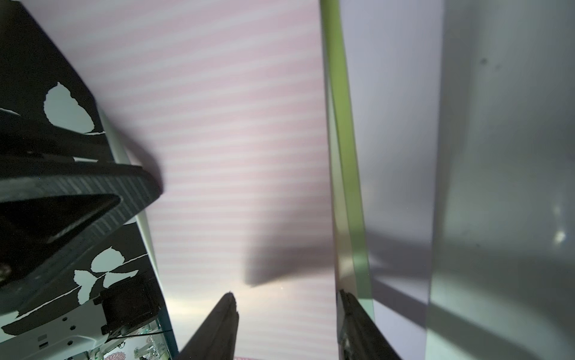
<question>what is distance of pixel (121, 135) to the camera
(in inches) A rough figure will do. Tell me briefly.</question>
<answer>Estimated at 3 inches.</answer>
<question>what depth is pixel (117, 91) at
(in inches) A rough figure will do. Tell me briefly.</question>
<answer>3 inches, roughly.</answer>
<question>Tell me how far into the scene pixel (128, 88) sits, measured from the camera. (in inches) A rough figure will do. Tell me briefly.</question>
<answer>About 3 inches from the camera.</answer>
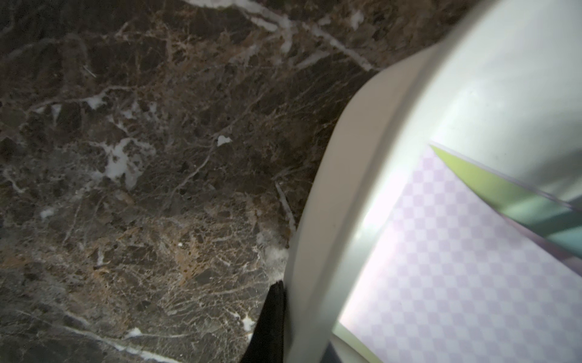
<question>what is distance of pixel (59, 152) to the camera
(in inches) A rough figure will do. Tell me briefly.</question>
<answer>Estimated at 5 inches.</answer>
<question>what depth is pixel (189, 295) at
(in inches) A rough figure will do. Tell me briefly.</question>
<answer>5 inches, roughly.</answer>
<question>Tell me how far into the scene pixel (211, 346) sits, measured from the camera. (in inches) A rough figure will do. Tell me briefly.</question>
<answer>About 6 inches from the camera.</answer>
